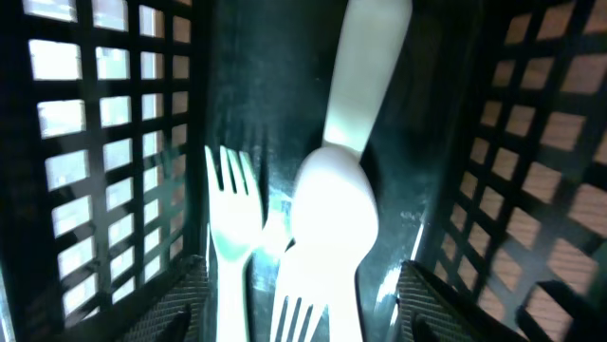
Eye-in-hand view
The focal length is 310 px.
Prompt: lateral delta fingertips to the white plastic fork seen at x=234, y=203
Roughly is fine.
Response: 0.03 m left

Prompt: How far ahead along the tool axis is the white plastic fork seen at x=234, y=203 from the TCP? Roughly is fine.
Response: 0.04 m

